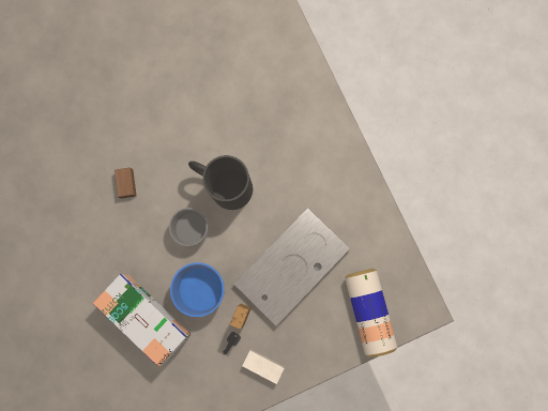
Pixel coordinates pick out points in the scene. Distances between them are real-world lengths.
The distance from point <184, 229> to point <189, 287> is 9.7 cm.
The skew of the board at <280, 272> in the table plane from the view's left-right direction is 46 deg.
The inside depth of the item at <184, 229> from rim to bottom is 3.5 cm.
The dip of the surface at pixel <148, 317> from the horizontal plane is 0 deg.
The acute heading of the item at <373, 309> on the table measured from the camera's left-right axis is 76 deg.
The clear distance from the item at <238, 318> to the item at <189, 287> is 2.8 cm.
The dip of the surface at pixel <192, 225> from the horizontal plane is 0 deg.
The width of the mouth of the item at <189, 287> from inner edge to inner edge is 8.0 cm.
